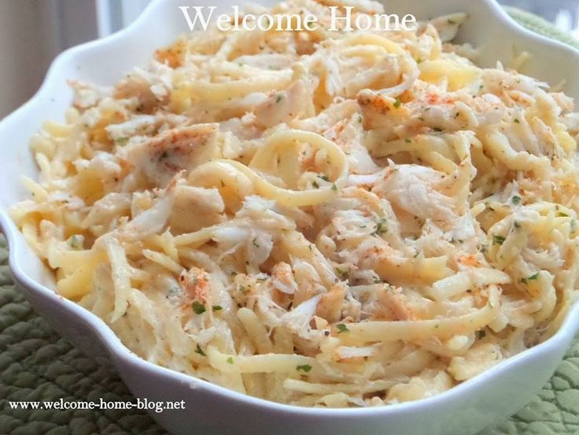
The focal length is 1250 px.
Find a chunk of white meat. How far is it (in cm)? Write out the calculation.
Position in the image: (170, 154)
Endpoints: (132, 170), (216, 135)
Apparent size = sqrt((216 - 132)^2 + (170 - 135)^2) = 91 px
Actual size ≈ 3.3 cm
Depth = focal length * actual size / apparent size = 1250 * 3.3 / 91 = 45.3 cm
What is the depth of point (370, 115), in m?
0.47
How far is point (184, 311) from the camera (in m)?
0.41
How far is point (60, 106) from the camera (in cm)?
51.9
